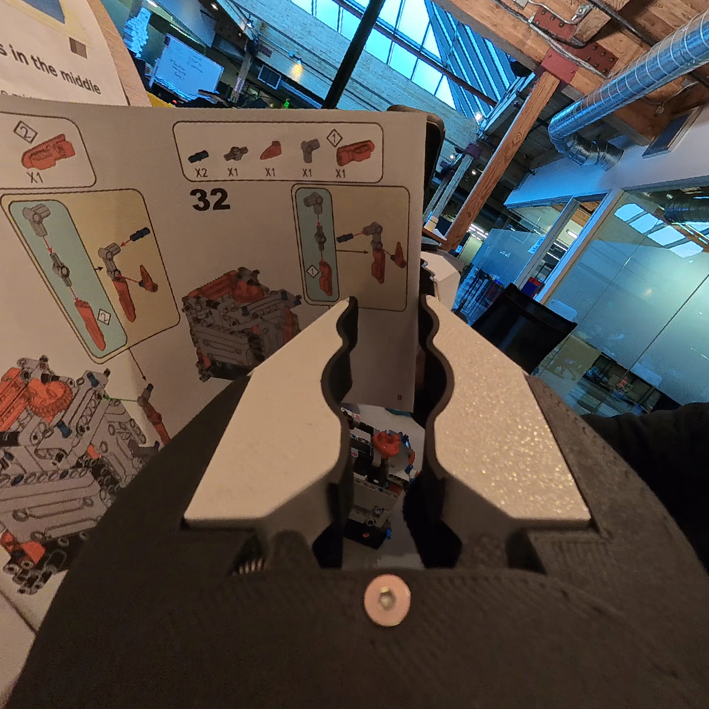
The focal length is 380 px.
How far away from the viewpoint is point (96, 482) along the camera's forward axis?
4.18 inches

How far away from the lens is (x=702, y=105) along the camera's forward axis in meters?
2.955

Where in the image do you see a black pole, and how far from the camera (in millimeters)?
[368,13], 1313 millimeters

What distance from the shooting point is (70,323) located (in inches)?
4.45

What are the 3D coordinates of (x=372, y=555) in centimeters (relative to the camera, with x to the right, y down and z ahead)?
(2.2, 20.0, 38.6)

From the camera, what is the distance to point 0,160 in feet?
0.349

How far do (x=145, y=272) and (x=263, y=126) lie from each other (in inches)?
2.60

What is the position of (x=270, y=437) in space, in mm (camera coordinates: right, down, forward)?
(-17, 17, 80)

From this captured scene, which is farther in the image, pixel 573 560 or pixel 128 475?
pixel 128 475

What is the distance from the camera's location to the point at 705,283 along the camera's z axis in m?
2.230

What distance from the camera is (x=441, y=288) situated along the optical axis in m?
0.173

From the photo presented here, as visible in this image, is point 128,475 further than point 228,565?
Yes

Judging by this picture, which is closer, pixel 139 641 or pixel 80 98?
pixel 139 641

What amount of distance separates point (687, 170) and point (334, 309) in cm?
410.7

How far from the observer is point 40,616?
0.293 ft

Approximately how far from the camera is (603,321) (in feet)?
9.933

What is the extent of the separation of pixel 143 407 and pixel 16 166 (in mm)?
75

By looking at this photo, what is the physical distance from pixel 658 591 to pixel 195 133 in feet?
0.539

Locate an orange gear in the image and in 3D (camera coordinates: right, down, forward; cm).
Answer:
[387,443], at (3.5, 8.7, 37.4)
